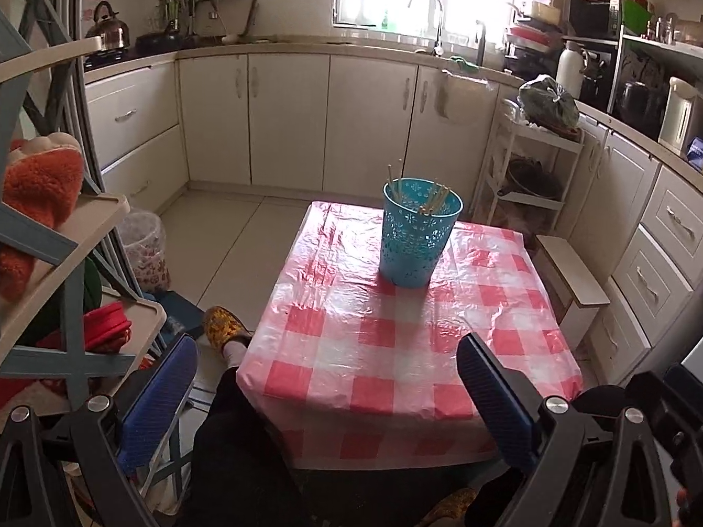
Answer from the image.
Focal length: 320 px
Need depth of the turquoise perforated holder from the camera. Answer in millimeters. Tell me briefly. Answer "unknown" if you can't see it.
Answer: 485 mm or so.
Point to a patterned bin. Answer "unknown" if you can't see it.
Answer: (147, 251)
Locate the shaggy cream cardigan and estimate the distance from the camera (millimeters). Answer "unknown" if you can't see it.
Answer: unknown
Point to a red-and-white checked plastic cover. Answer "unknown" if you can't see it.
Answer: (380, 350)
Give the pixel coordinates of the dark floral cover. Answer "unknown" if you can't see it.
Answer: unknown
